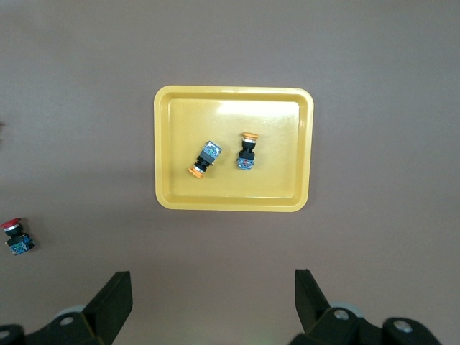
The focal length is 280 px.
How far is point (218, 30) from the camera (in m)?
0.58
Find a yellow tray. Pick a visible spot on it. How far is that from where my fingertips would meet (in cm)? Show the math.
Where the fingertips would meet: at (213, 274), depth ≈ 16.4 cm
Yellow tray: at (194, 115), depth ≈ 60.8 cm
Forward = object depth − fingertip depth = 60.8 − 16.4 = 44.4 cm
Right of the fingertips ≈ -7.1 cm
Down from the fingertips ≈ -18.7 cm
Total distance = √(forward² + right² + down²) = √(44.4² + (-7.1)² + (-18.7)²) = 48.7 cm
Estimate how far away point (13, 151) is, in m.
0.63
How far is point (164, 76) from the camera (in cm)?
59.4
